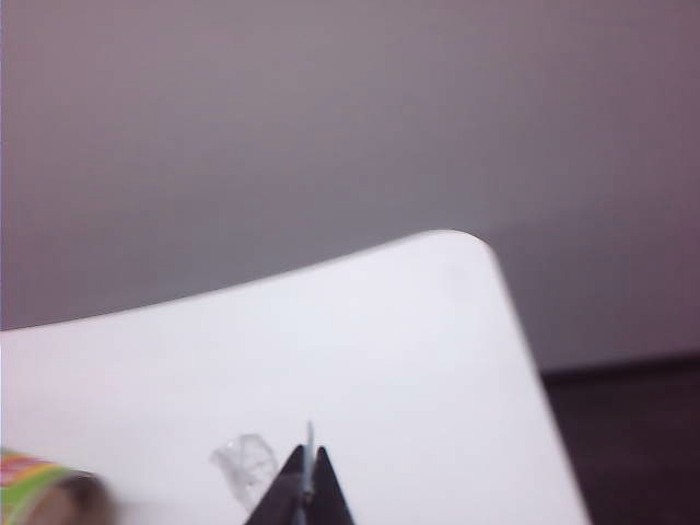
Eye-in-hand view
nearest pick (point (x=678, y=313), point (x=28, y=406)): point (x=28, y=406)
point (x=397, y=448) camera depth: 32.4 cm
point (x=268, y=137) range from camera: 74.0 cm
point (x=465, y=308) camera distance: 40.4 cm
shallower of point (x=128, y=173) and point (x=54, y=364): point (x=54, y=364)
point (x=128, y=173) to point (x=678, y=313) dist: 104.9 cm
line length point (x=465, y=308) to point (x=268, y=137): 45.9 cm
